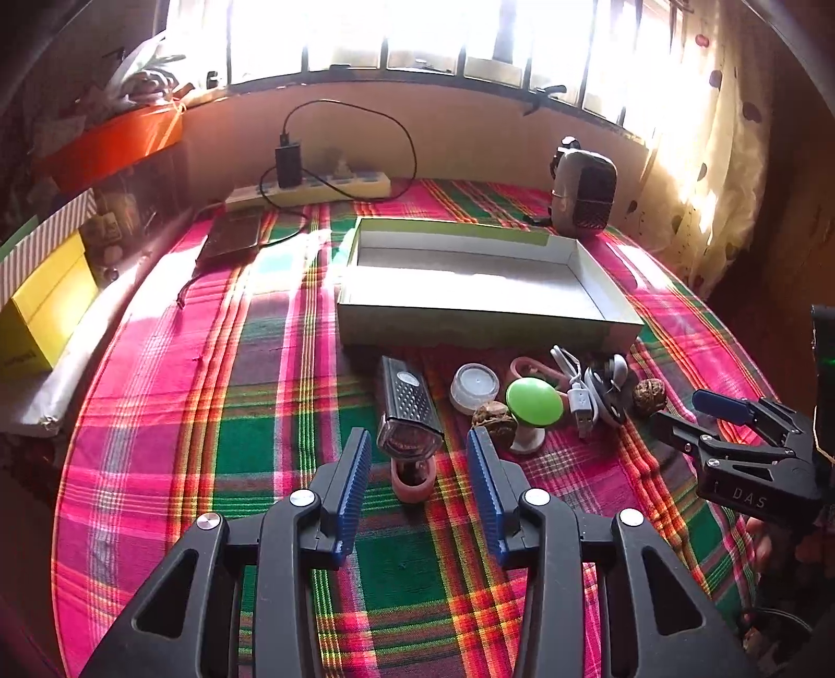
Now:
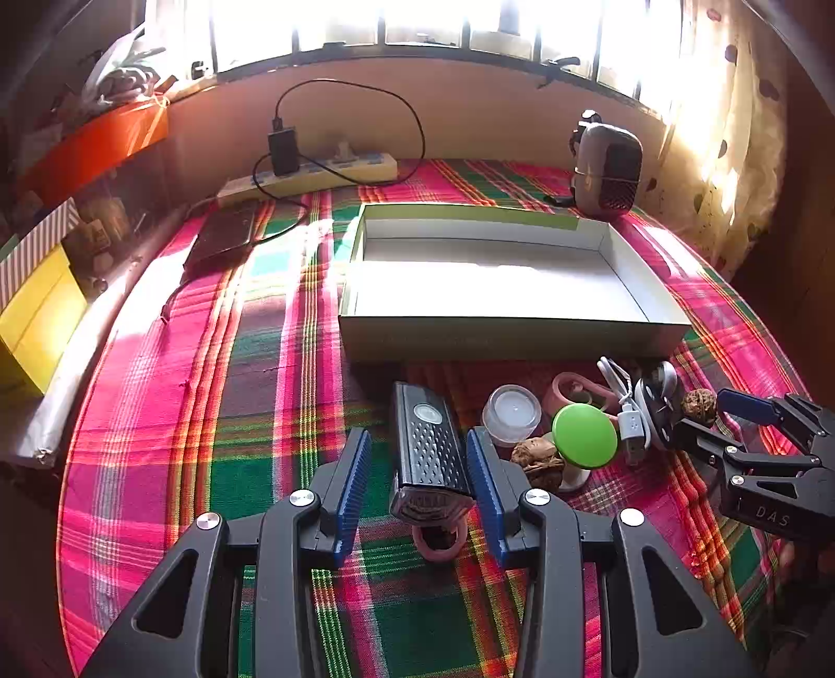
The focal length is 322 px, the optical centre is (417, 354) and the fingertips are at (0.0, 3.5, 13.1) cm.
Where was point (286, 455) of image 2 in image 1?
[286, 415]
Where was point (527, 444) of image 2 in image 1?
[484, 405]
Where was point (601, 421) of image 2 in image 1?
[549, 392]
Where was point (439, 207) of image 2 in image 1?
[425, 223]
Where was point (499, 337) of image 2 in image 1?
[468, 326]
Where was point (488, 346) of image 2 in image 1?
[458, 333]
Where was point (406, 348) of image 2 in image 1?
[391, 333]
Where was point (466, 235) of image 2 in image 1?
[448, 248]
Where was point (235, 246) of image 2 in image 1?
[243, 247]
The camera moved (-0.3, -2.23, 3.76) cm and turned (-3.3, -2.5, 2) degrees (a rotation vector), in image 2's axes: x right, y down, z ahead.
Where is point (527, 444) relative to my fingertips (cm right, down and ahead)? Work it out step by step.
Match in image 1: (484, 405)
Lens distortion: too large to triangulate
Depth ≈ 12.5 cm
Right of the camera ≈ 4.6 cm
Down from the camera ≈ 3.8 cm
From the fingertips = (right, down, depth) − fingertips = (4.6, 3.8, 12.5) − (0.0, 3.5, 13.1) = (4.6, 0.3, -0.6) cm
Would the fingertips close on that exact spot? maybe
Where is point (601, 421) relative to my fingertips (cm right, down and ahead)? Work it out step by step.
Match in image 1: (549, 392)
Lens distortion: too large to triangulate
Depth ≈ 12.9 cm
Right of the camera ≈ 8.5 cm
Down from the camera ≈ 3.1 cm
From the fingertips = (right, down, depth) − fingertips = (8.5, 3.1, 12.9) − (0.0, 3.5, 13.1) = (8.5, -0.4, -0.2) cm
Would the fingertips close on that exact spot? no
